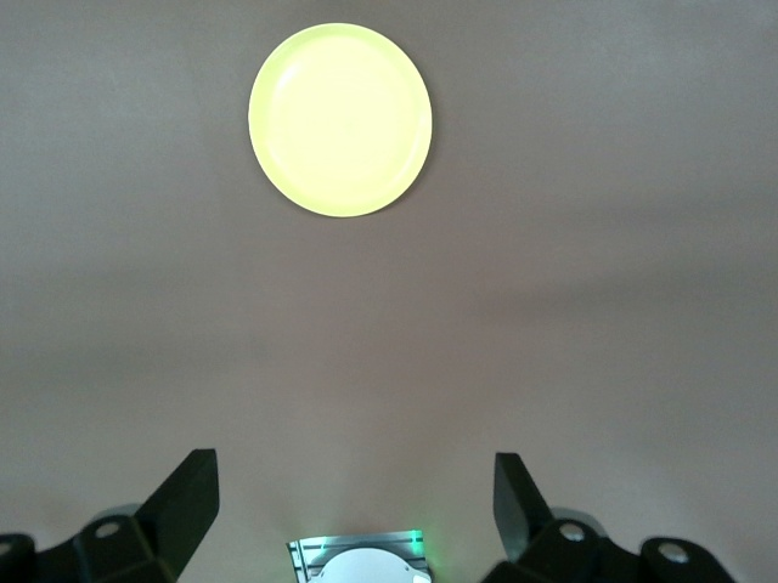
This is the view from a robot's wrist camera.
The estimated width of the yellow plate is 18.4 cm.
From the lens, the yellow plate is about 47.7 cm away.
